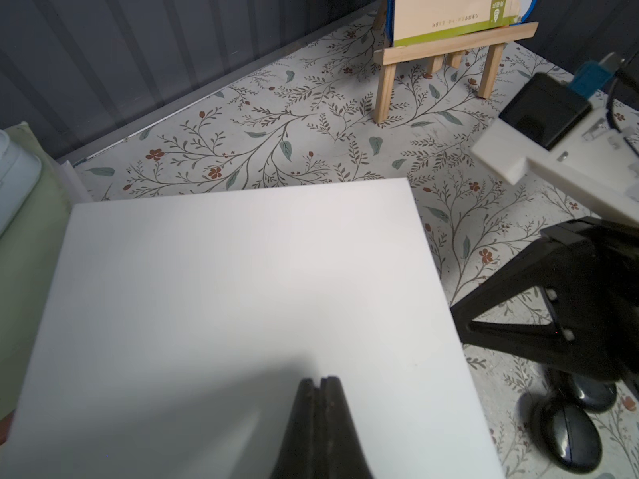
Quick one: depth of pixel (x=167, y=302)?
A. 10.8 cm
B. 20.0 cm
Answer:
A.
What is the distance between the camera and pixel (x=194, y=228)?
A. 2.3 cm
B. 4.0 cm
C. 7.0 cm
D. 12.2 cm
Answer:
D.
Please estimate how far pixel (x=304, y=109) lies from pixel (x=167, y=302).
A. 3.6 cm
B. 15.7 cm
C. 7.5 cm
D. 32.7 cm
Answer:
D.
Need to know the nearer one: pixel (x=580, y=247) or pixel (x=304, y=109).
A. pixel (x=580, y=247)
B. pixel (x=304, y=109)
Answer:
A.
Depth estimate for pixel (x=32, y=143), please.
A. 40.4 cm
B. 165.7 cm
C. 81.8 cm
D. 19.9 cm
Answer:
D.
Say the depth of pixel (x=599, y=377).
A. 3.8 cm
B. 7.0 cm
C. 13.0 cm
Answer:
C.
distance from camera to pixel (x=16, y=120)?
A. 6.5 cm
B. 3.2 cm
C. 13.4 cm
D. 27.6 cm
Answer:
D.
